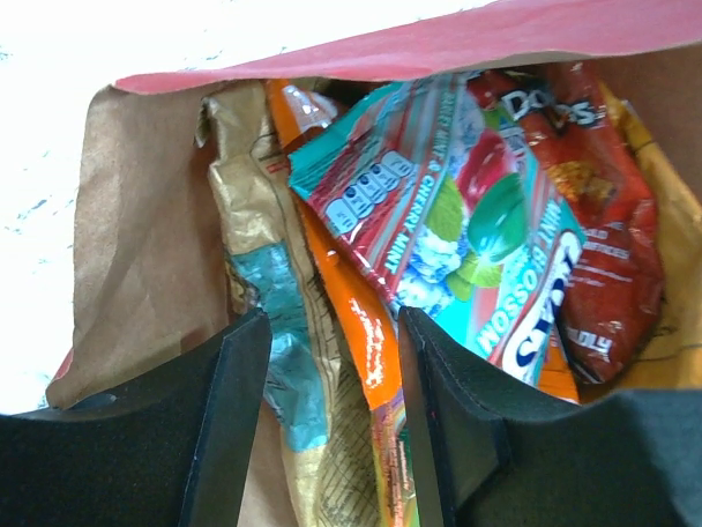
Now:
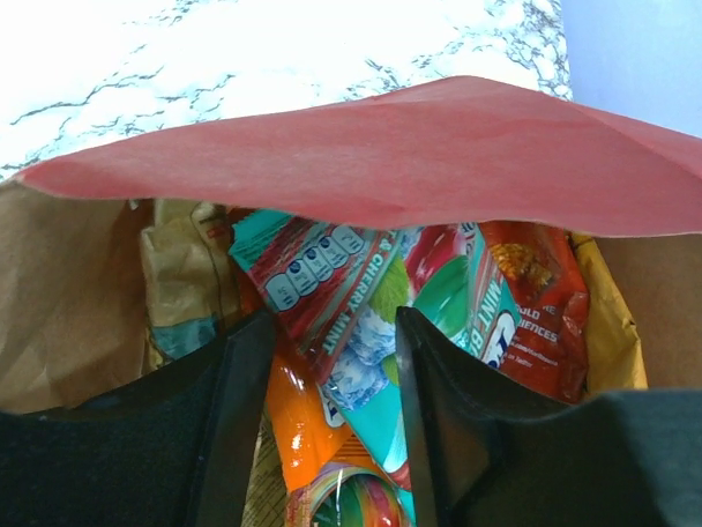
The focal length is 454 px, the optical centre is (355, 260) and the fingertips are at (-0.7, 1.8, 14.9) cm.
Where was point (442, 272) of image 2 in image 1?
[495, 189]
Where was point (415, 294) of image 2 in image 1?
[469, 212]
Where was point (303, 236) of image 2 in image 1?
[354, 164]
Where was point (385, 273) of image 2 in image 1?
[437, 193]
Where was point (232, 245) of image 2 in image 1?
[290, 176]
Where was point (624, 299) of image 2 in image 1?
[694, 196]
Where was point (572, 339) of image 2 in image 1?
[643, 251]
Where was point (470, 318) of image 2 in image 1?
[530, 236]
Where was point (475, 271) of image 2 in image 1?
[530, 189]
